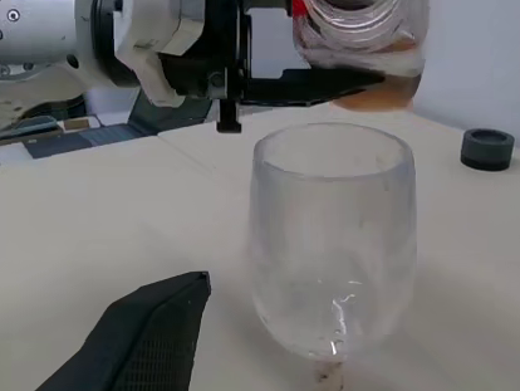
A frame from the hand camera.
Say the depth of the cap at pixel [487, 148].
Roughly 56.4 centimeters.
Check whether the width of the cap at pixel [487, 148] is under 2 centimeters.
No
